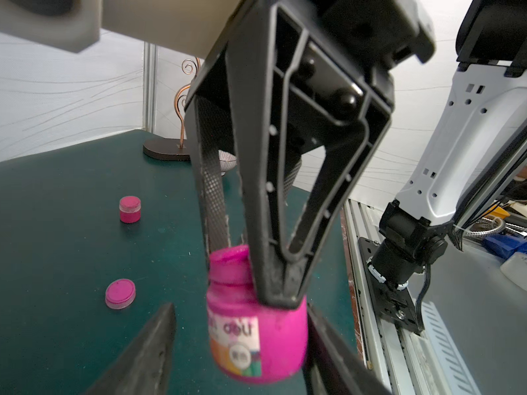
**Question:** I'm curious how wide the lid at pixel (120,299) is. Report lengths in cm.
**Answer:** About 3.5 centimeters

